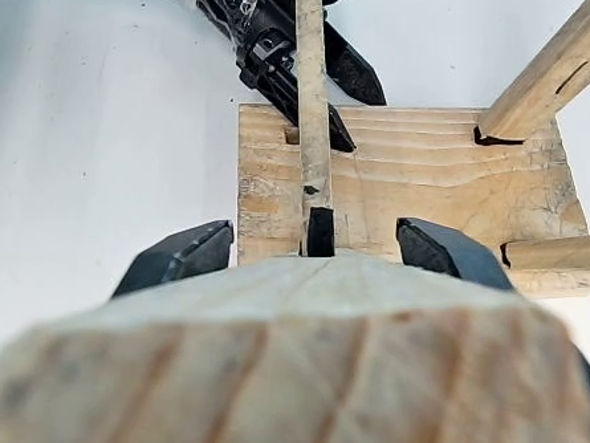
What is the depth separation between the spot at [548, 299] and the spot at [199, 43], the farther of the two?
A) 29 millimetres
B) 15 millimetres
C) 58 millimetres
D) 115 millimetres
C) 58 millimetres

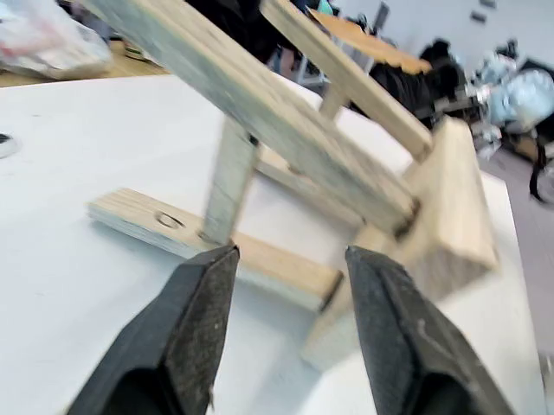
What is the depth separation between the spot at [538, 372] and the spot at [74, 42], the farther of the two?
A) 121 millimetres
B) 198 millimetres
B) 198 millimetres

